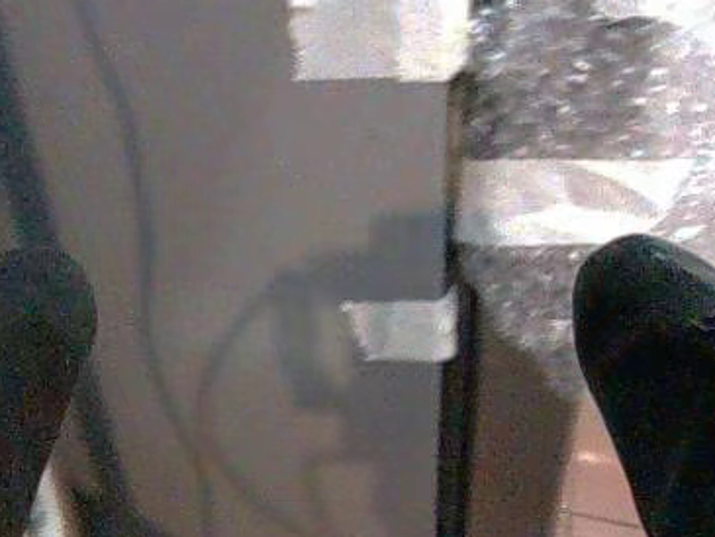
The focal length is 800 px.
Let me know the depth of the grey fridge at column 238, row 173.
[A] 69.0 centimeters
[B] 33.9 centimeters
B
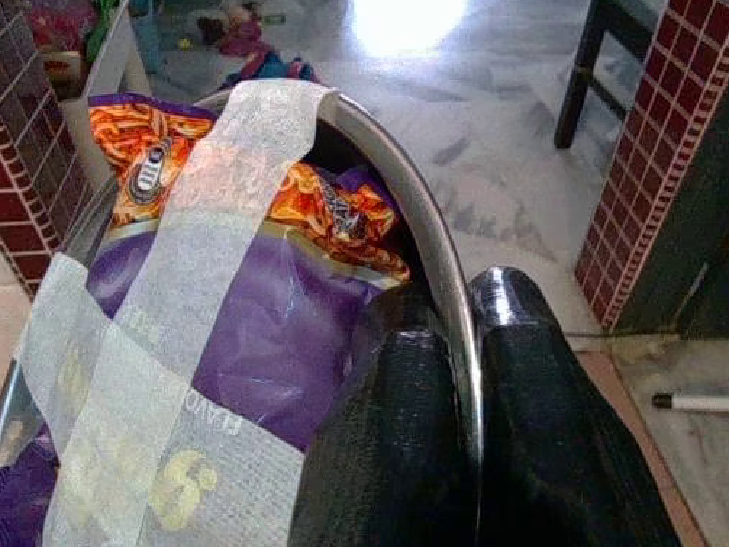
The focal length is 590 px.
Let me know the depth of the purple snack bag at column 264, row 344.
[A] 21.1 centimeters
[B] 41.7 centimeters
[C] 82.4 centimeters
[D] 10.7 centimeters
D
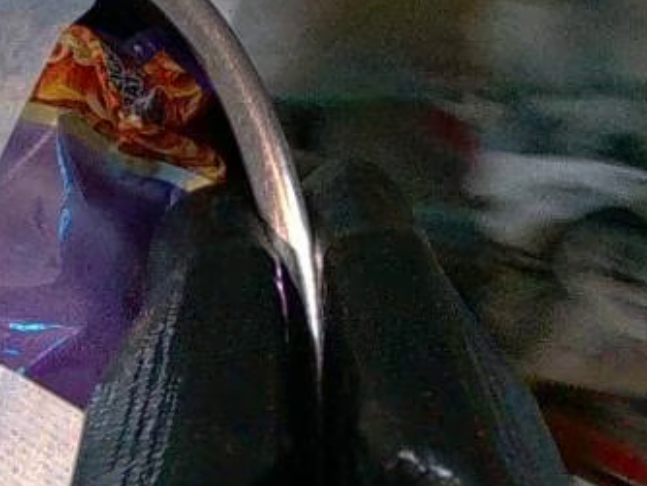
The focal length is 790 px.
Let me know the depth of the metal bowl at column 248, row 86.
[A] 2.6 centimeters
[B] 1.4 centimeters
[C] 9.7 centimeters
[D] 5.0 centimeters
C
